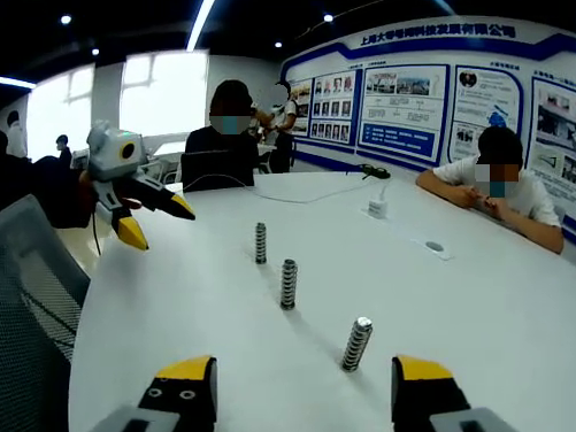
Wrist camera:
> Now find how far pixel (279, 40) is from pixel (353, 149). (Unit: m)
2.7 metres.
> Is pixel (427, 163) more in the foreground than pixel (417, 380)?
No.
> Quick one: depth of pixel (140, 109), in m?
3.5 metres.
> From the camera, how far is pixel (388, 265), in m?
0.3 metres.
